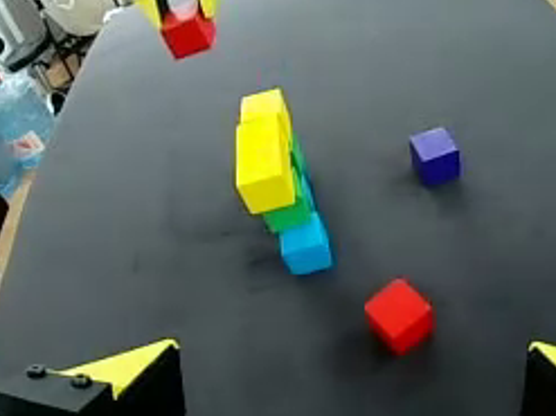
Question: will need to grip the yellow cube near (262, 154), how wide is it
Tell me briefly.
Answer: Approximately 1.4 in.

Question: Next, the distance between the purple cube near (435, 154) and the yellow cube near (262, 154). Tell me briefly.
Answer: roughly 5.2 in

